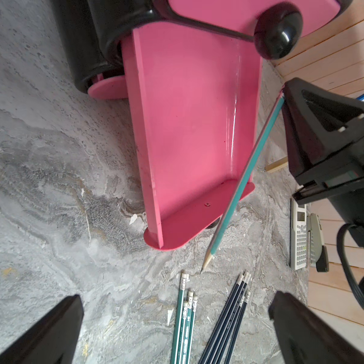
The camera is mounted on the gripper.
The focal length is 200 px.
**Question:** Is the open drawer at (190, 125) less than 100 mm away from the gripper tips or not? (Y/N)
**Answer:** N

